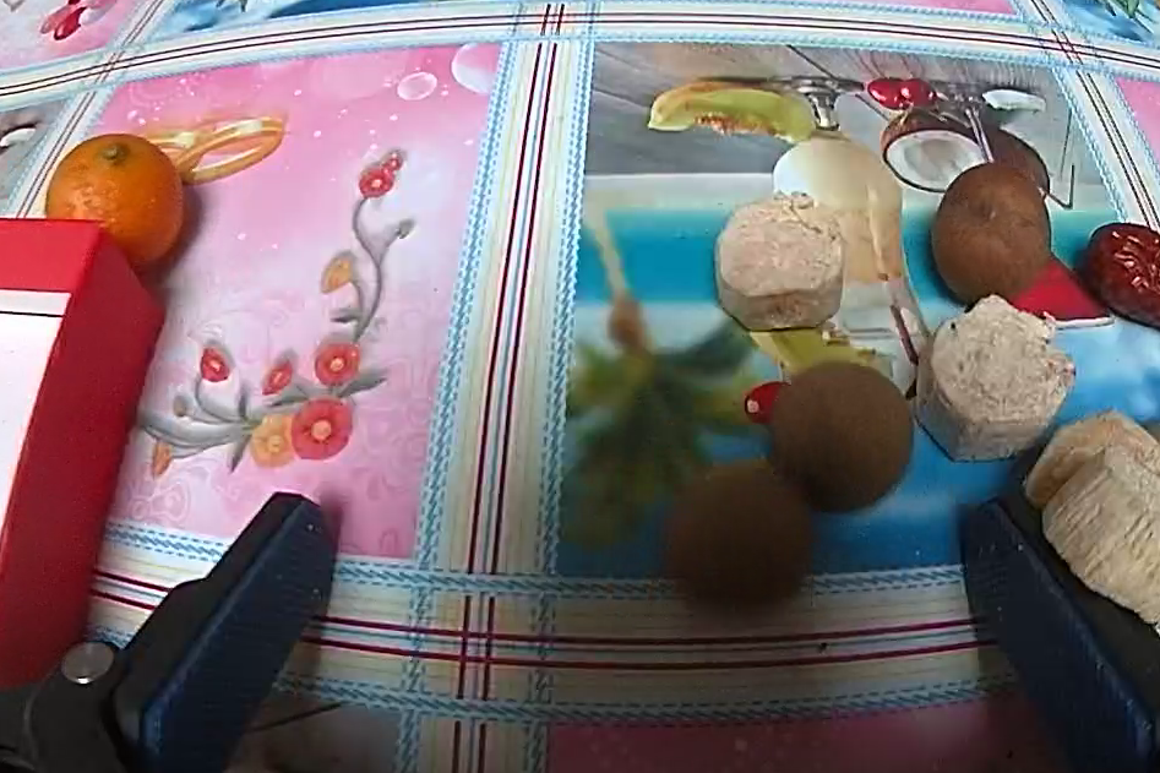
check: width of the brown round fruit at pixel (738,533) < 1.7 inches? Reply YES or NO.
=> YES.
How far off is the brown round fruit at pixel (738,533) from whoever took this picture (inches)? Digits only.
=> 4.0
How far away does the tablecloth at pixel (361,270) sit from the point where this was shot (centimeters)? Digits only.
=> 14.1
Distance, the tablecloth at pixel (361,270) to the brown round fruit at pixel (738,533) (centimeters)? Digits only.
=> 8.8
